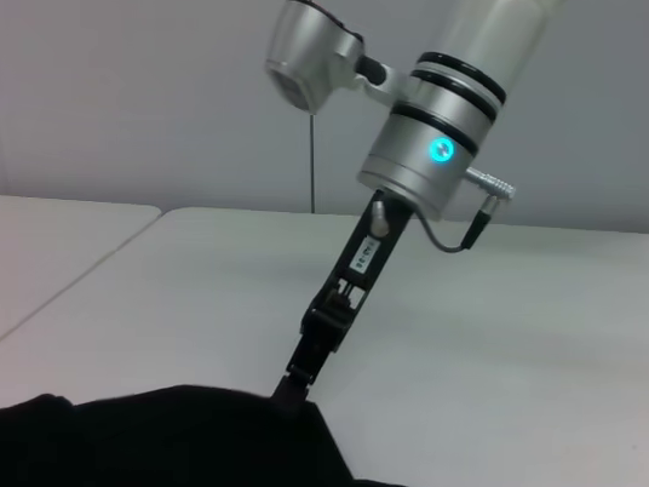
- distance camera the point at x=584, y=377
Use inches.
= 18.8
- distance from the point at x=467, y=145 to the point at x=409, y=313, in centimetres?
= 20.5
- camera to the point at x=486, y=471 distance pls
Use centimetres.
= 39.3
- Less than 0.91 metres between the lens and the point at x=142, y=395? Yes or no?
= yes
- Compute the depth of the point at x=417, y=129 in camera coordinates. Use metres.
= 0.387
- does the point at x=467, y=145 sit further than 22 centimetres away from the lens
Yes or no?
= yes
